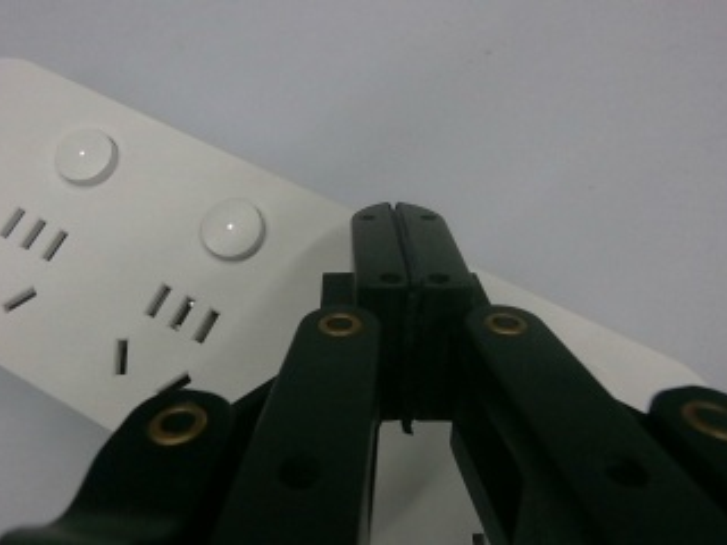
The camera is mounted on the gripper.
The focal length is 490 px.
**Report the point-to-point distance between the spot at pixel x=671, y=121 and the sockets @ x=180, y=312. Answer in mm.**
157 millimeters

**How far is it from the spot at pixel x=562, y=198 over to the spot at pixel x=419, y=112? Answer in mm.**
52 millimeters

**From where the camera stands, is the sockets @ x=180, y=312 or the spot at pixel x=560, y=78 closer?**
the sockets @ x=180, y=312

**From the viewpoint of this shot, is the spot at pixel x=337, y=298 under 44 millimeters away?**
no

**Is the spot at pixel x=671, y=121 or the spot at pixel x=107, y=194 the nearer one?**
the spot at pixel x=107, y=194

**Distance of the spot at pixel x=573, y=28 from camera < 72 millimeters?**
no

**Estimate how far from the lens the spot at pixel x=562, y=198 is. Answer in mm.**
149 millimeters

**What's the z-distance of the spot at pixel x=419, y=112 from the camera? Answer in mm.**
159 millimeters

